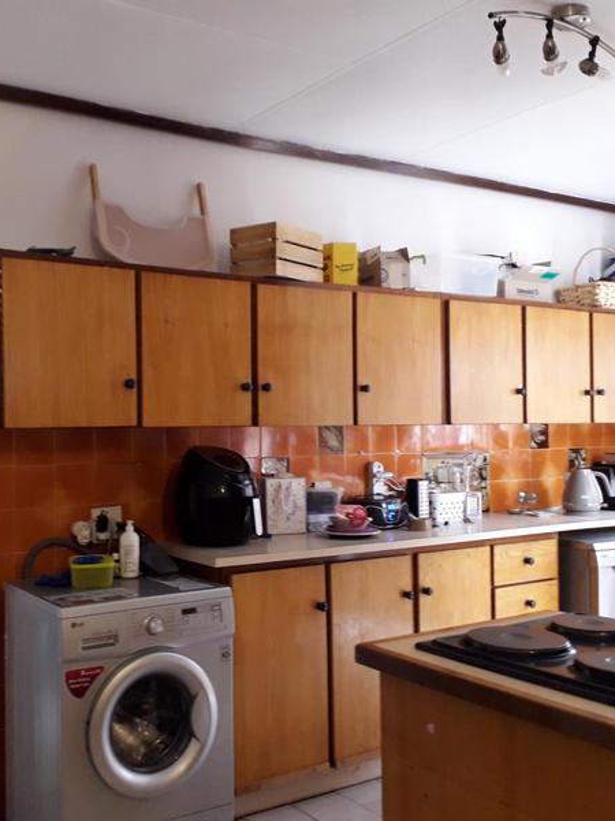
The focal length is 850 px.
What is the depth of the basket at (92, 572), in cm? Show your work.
Edges: (69, 572), (114, 572)
Physical size ≈ 15.7 cm
Size in the image = 114 - 69 = 45 px
Depth = focal length · physical size / size in the image = 850 · 15.7 / 45 = 296.6 cm
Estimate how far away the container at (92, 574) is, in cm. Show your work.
Edges: (69, 572), (114, 572)
Physical size ≈ 15.8 cm
Size in the image = 114 - 69 = 45 px
Depth = focal length · physical size / size in the image = 850 · 15.8 / 45 = 298.4 cm
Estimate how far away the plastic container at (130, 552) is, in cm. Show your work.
Edges: (129, 519), (129, 579)
Physical size ≈ 21.0 cm
Size in the image = 579 - 519 = 60 px
Depth = focal length · physical size / size in the image = 850 · 21.0 / 60 = 297.5 cm
